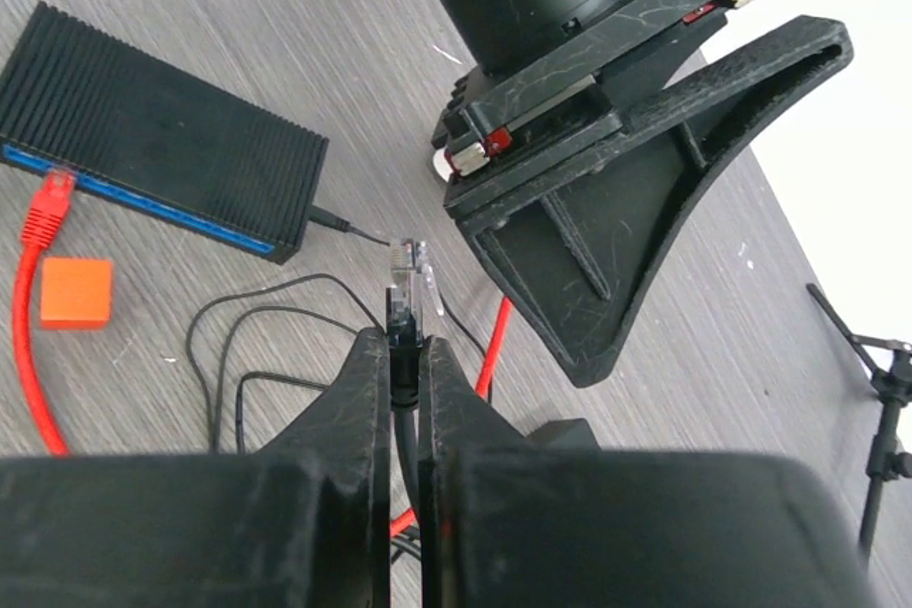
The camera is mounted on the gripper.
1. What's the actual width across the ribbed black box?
Probably around 6.7 centimetres.
